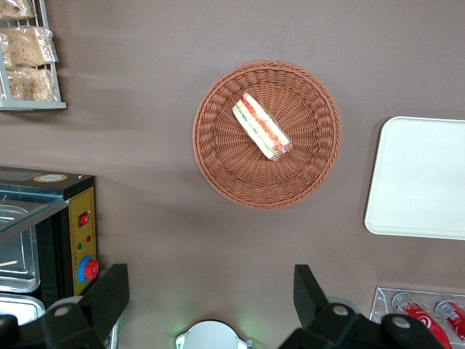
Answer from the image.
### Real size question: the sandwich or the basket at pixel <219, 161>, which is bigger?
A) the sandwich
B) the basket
B

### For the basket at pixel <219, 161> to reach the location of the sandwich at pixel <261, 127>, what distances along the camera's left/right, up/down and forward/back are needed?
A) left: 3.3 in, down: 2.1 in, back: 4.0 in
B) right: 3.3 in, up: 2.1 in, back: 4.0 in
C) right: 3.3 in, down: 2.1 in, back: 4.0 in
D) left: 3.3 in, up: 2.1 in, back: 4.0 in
B

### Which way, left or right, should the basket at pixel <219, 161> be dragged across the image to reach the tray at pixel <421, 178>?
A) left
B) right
B

